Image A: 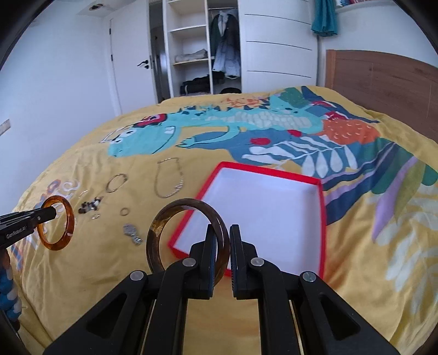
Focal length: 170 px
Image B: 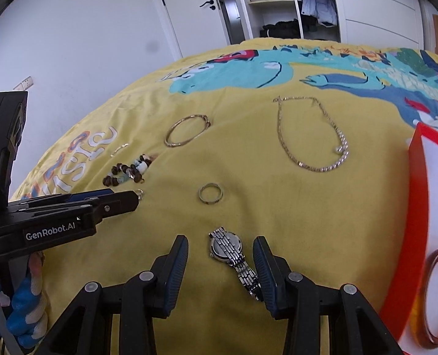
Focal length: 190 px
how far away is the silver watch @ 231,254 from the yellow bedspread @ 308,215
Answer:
Close to 5.9 cm.
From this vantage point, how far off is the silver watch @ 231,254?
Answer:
It's 11.4 cm away.
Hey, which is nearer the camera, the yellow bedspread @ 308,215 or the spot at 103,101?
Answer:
The yellow bedspread @ 308,215, by the look of it.
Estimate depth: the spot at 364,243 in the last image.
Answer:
It's about 9.1 cm away.
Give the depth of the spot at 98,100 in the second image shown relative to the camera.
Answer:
I'd estimate 132.2 cm.
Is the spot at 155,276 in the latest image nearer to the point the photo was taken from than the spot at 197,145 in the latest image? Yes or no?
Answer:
Yes.
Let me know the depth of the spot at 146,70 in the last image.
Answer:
Roughly 171.6 cm.
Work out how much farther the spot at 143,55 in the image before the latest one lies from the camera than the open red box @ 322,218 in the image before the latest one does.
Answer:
About 105.6 cm.
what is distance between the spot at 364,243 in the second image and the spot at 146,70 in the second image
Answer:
Straight line: 221.1 cm.
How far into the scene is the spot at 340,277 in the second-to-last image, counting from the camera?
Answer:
About 16.0 cm.
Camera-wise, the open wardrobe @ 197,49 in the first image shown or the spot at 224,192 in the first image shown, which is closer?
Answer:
The spot at 224,192 in the first image shown is closer to the camera.
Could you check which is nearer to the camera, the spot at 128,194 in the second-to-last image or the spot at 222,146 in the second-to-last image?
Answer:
Pretty sure it's the spot at 128,194 in the second-to-last image.
